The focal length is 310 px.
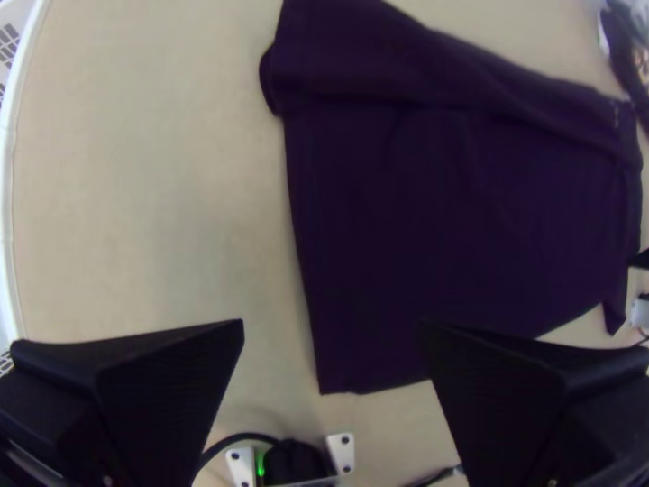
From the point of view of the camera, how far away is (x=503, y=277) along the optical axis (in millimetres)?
270

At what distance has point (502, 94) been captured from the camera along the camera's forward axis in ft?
0.816

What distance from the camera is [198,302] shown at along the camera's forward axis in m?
0.214

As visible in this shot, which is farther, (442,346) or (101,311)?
(101,311)

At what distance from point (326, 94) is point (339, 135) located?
34 millimetres

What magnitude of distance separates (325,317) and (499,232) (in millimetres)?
184

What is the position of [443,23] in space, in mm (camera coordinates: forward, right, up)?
(252, 124, 234)

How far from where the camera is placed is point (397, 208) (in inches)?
9.59

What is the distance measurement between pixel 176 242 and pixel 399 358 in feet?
0.668

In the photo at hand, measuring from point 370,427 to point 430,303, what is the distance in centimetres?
12.8

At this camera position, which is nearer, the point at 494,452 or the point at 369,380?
the point at 494,452

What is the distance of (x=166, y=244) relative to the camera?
0.208 m

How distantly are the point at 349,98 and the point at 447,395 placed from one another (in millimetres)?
213

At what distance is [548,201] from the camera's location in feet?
0.929

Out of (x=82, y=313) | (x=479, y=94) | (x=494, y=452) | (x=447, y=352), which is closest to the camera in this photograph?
(x=494, y=452)

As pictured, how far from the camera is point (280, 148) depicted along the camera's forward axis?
8.81 inches

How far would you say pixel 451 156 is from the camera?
0.824 ft

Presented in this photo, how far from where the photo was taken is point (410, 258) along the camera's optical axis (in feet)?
0.813

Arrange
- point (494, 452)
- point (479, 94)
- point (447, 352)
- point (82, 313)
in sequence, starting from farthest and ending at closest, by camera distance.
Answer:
1. point (479, 94)
2. point (82, 313)
3. point (447, 352)
4. point (494, 452)

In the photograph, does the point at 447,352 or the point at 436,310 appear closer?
the point at 447,352

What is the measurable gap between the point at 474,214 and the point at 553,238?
131 millimetres

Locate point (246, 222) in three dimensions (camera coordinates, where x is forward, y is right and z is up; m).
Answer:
(0.221, -0.056, 0.015)

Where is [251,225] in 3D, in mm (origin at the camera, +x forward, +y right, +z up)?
(222, -53, 13)
